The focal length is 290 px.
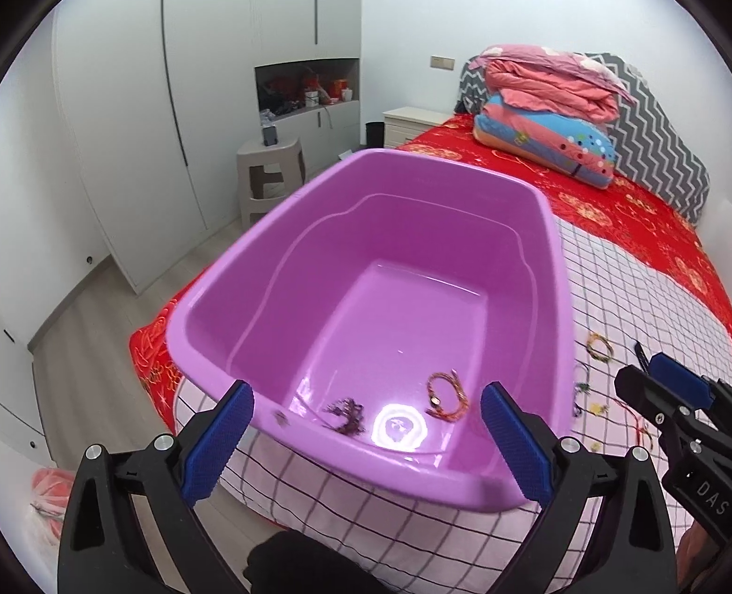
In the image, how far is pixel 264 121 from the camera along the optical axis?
54.70 inches

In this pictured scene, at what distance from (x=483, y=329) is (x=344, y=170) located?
279 millimetres

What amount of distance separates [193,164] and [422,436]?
1.484 metres

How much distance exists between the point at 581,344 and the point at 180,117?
1612mm

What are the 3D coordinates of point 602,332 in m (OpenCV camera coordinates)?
(0.417, 0.059, 0.376)

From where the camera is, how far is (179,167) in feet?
3.481

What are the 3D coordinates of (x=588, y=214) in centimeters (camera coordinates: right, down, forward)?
(71.8, -27.3, 69.5)

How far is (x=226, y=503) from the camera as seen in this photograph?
24.00 inches

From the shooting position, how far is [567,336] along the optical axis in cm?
14.8

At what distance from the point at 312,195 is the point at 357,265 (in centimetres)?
16.5

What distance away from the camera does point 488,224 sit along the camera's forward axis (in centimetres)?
35.7

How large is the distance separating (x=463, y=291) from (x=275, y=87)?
200.1 cm

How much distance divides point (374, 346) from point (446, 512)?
0.728 feet

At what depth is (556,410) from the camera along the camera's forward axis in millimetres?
117

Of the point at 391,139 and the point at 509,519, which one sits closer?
the point at 509,519

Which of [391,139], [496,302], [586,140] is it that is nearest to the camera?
[496,302]

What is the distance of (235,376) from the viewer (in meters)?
0.215

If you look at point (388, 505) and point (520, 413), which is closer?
point (520, 413)

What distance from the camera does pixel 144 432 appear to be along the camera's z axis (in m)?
0.696

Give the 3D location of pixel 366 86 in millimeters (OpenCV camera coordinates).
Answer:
(0, -1706, 1868)

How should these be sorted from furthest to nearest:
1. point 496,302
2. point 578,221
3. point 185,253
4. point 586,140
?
point 185,253 > point 586,140 > point 578,221 > point 496,302

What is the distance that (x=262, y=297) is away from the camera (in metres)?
0.243

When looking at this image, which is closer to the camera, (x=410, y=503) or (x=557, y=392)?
(x=557, y=392)
